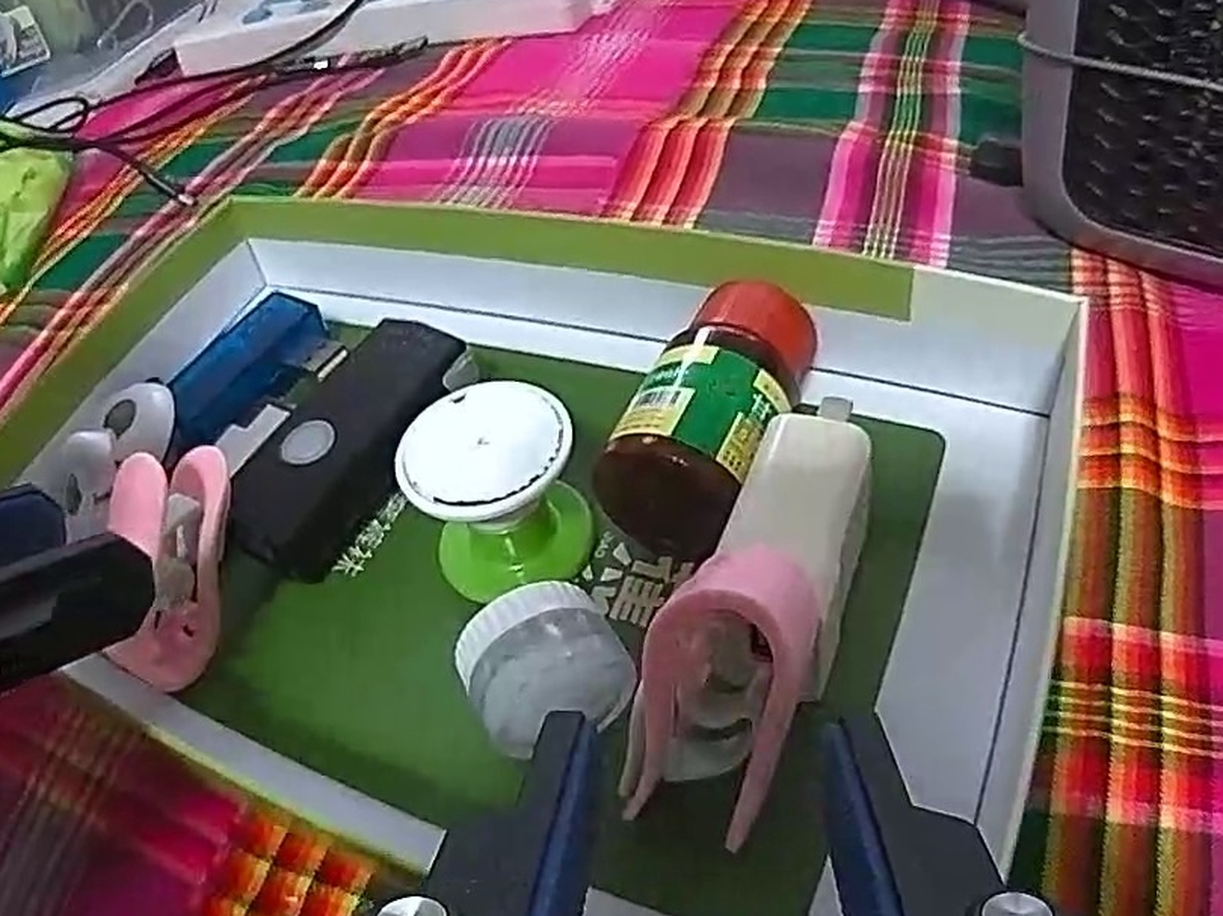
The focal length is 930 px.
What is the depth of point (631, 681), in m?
0.158
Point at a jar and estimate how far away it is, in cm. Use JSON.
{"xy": [671, 473], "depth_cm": 16.8}
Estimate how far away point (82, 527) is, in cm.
19.4
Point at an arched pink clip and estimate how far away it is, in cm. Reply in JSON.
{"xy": [175, 513], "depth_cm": 16.8}
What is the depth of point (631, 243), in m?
0.211
